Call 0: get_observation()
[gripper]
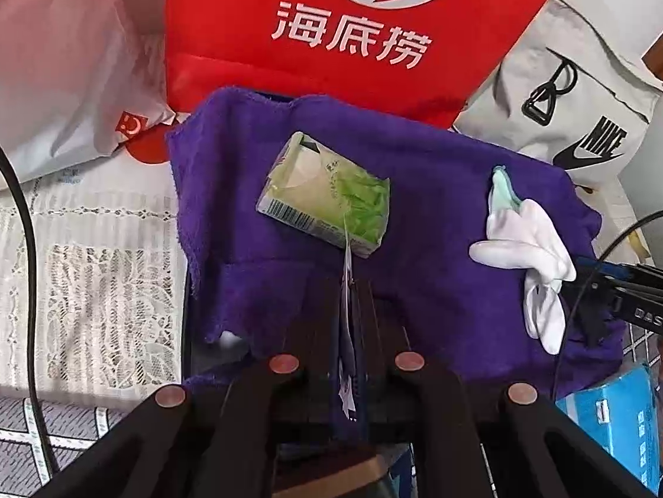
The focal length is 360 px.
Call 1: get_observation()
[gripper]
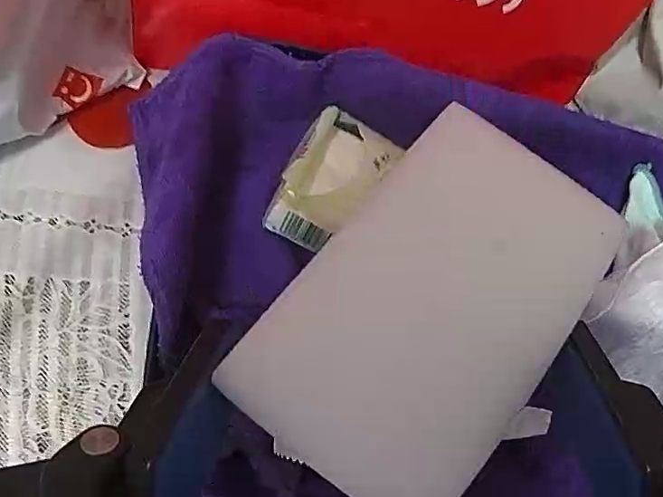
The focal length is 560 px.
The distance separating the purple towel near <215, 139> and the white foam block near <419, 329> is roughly 13.2 cm.
